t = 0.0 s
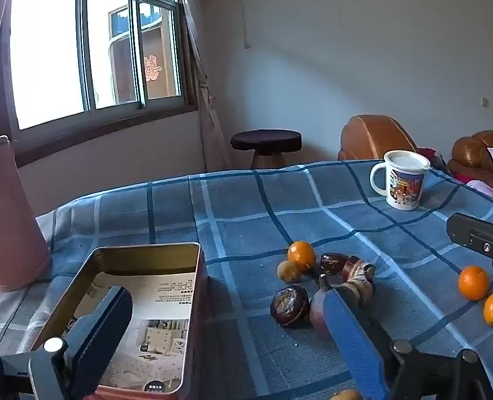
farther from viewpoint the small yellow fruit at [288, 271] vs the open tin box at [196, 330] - The small yellow fruit
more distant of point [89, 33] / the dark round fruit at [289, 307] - Point [89, 33]
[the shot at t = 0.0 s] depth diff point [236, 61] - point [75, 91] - 1.243 m
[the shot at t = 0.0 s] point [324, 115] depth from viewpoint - 2.459 m
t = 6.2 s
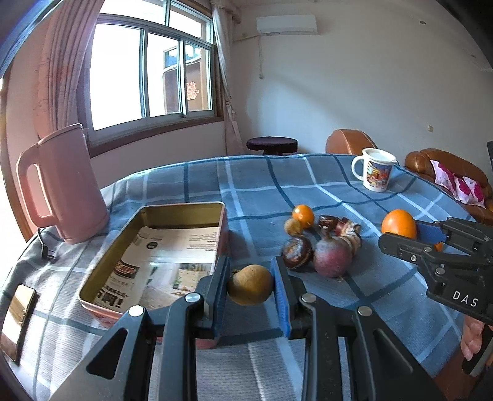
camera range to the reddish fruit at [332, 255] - 0.189 m
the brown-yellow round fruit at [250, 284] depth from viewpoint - 0.095 m
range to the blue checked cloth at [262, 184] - 0.431 m
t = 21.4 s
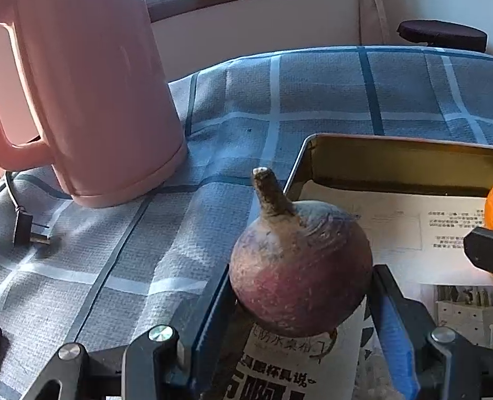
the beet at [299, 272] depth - 0.090 m
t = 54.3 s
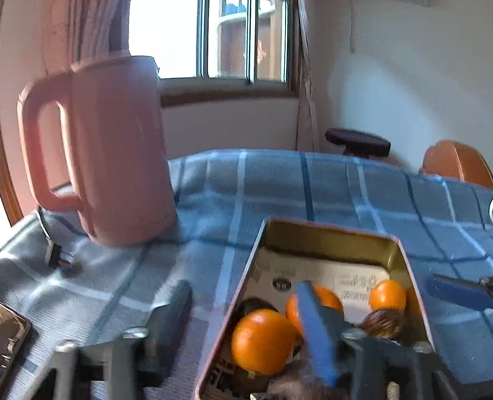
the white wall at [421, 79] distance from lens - 1.746 m
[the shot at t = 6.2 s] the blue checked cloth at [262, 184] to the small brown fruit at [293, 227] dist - 0.182 m
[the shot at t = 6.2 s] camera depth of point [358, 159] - 0.438 m
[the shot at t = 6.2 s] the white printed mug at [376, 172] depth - 0.395 m
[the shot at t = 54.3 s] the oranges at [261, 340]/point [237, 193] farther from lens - Point [237, 193]
